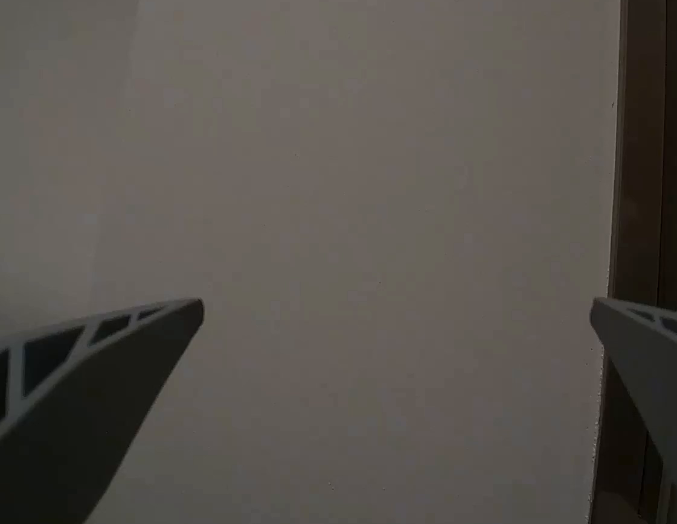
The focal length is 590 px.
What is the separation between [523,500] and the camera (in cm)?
30.7

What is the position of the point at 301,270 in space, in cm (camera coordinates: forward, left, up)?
(32.2, 2.0, -0.6)

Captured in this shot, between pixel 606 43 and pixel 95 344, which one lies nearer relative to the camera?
pixel 95 344

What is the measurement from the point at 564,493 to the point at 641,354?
0.783 ft

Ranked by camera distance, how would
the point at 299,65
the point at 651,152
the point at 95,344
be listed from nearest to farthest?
1. the point at 95,344
2. the point at 651,152
3. the point at 299,65

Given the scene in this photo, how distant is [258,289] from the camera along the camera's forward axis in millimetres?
325

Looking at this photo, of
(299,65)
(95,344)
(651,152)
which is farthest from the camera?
(299,65)

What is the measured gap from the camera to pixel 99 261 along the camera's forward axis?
0.34 m

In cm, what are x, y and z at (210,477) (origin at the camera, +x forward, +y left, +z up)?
(33.2, 6.9, -11.7)

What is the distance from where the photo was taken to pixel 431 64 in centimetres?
30.7

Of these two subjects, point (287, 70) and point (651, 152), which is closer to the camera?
point (651, 152)

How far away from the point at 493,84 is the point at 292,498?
9.68 inches

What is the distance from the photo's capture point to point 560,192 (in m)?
0.30

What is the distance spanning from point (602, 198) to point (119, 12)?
21.56 inches

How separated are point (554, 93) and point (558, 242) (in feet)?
0.27

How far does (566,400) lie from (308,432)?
0.441ft

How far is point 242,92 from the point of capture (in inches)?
12.77

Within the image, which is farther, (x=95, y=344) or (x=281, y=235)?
(x=281, y=235)

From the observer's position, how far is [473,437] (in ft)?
1.02

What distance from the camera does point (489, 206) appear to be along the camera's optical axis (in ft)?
1.00

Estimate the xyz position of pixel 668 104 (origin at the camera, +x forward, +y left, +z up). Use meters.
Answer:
(0.275, -0.169, 0.076)

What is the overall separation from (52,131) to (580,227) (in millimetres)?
563

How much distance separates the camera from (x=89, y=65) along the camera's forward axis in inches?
24.34
